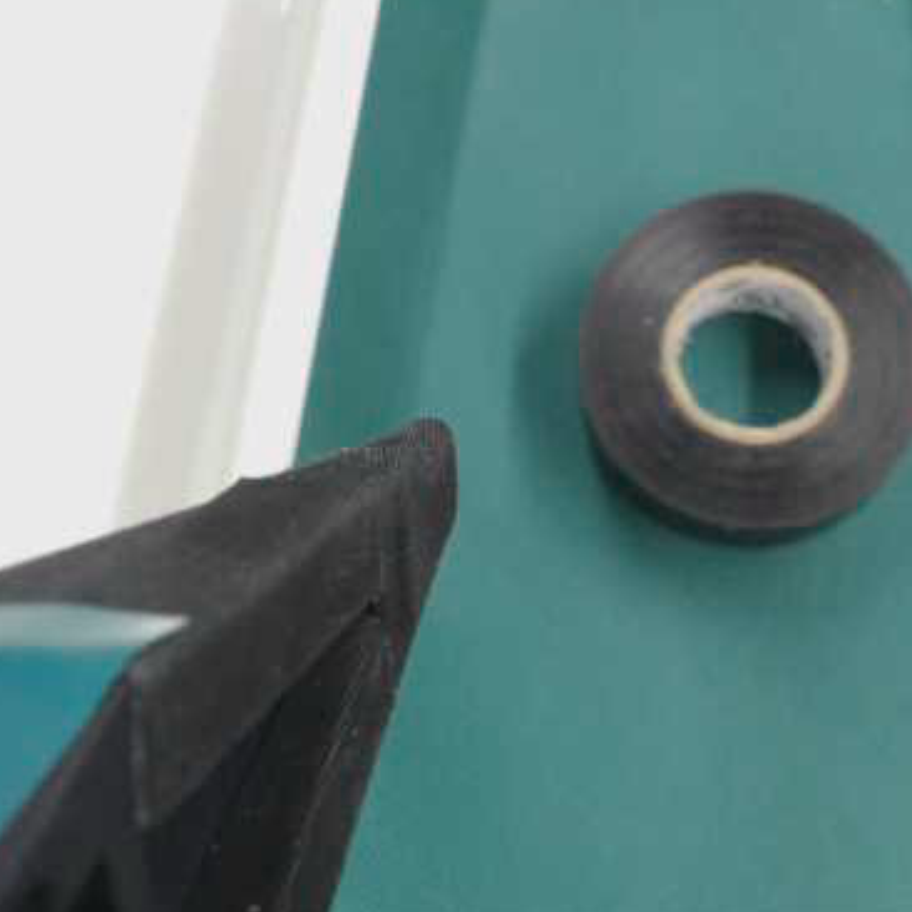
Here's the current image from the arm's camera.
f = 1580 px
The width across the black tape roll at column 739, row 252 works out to 6.8 cm.
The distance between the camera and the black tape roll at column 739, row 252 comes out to 31.7 cm.
